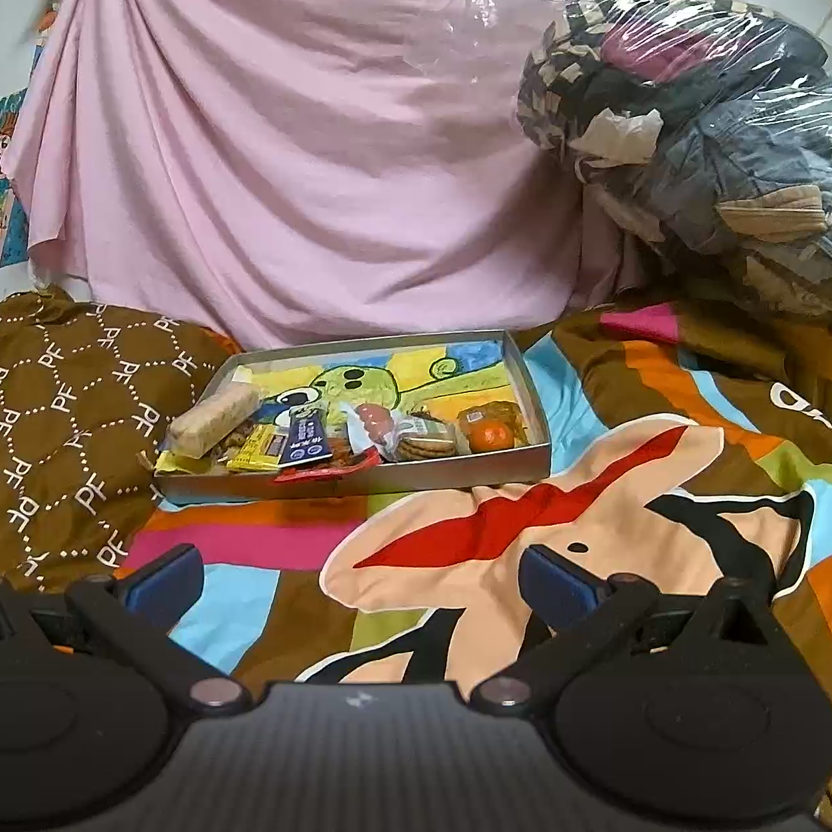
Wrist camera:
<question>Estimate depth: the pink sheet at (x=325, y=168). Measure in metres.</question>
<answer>0.639 metres.</answer>
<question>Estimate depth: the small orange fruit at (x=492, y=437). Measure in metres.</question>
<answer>0.376 metres.</answer>
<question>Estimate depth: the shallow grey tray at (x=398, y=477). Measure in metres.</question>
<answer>0.392 metres.</answer>
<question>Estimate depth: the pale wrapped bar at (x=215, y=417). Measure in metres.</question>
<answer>0.448 metres.</answer>
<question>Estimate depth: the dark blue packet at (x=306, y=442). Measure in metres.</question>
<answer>0.420 metres.</answer>
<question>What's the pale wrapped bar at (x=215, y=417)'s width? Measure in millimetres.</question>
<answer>42 millimetres.</answer>
